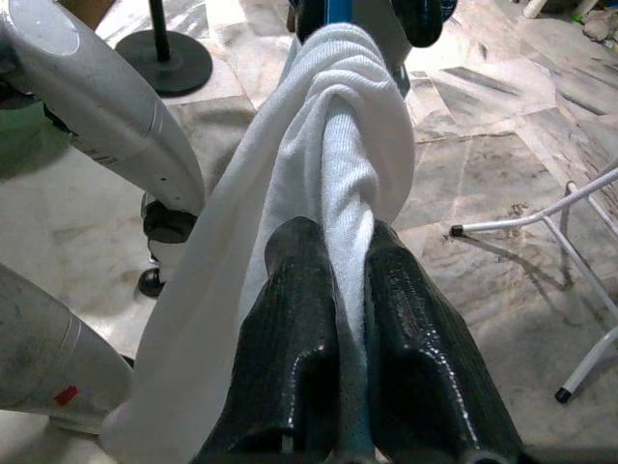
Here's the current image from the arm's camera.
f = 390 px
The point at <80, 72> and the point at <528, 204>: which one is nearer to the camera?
The point at <80, 72>.
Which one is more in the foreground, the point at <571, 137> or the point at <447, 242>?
The point at <447, 242>.
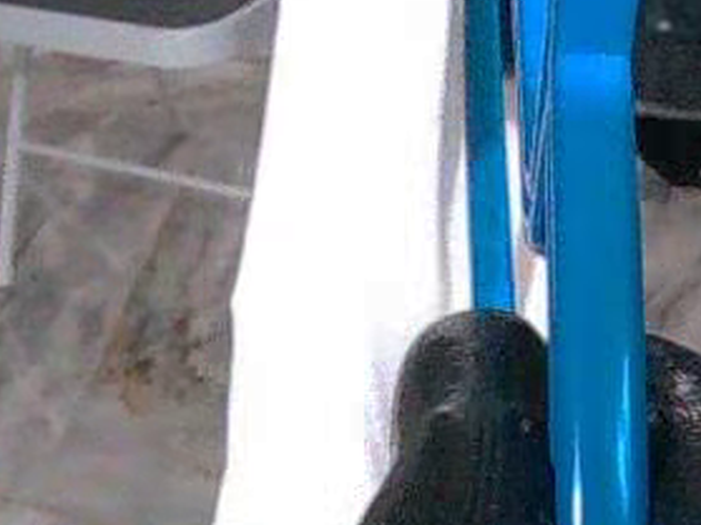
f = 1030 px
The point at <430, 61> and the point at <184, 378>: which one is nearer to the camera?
The point at <430, 61>.
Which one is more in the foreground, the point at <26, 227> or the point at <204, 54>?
The point at <204, 54>.
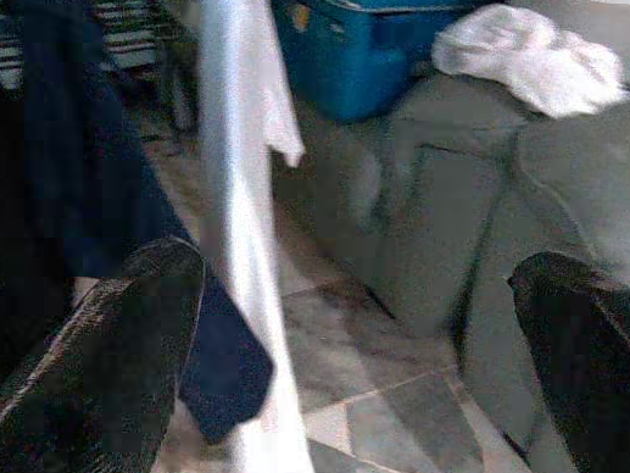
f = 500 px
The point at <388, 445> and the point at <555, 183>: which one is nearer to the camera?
The point at <555, 183>.
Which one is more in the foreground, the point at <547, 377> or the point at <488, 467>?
The point at <547, 377>.
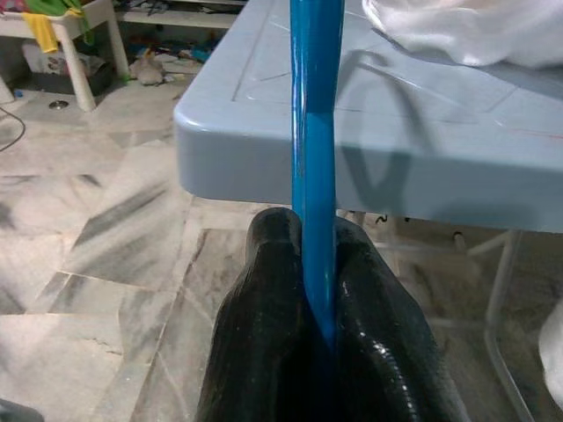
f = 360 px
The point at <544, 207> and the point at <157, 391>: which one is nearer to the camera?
The point at <544, 207>.
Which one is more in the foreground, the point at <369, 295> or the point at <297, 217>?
The point at <369, 295>.
